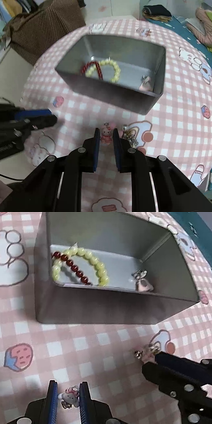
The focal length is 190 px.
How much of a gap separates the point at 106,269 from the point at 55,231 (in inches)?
2.83

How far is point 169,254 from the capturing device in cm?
20.2

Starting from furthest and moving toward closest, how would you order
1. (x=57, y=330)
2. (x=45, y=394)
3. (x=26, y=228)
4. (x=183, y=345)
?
(x=183, y=345)
(x=26, y=228)
(x=57, y=330)
(x=45, y=394)

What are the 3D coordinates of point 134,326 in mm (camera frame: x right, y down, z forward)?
(31, 9, 203)

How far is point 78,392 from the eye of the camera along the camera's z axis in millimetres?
121

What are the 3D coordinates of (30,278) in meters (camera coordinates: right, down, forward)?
(-0.071, -0.040, 0.167)

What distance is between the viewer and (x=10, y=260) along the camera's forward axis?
0.164 meters

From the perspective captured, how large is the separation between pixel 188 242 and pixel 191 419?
36.8 cm

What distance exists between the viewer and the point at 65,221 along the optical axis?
0.161 m

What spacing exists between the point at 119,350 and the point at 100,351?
0.86 inches

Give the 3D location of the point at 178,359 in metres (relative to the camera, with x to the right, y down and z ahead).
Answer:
(0.065, 0.034, 0.154)

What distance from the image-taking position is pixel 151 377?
0.501 ft

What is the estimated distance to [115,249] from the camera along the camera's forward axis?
0.720 feet

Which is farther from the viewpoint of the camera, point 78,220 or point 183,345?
point 183,345

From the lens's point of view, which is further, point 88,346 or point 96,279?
point 96,279

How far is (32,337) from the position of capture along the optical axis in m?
0.149

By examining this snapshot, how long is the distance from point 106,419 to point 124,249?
19.6 cm

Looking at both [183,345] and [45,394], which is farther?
[183,345]

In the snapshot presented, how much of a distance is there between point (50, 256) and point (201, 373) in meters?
0.143

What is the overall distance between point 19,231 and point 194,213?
66.81 inches

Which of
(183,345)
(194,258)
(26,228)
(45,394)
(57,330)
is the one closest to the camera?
(45,394)

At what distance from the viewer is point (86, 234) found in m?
0.186

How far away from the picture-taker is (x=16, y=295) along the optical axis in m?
0.155
